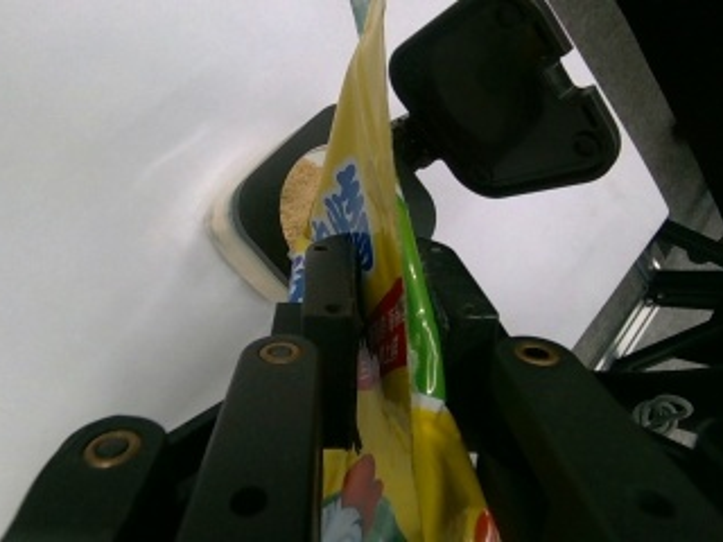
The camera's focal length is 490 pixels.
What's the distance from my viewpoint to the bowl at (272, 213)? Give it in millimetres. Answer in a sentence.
From the lens, the bowl at (272, 213) is about 188 mm away.
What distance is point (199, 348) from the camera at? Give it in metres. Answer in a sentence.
Measured from the camera, point (199, 348) is 0.254 m away.
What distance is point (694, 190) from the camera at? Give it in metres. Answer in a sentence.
Point (694, 190) appears at a camera distance of 1.366 m.
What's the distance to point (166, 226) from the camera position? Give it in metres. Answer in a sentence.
Point (166, 226) appears at a camera distance of 0.245 m.
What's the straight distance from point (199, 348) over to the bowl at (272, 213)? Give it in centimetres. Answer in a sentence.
The distance separating point (199, 348) and the bowl at (272, 213) is roughly 10.5 cm.
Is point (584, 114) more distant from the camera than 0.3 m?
nope
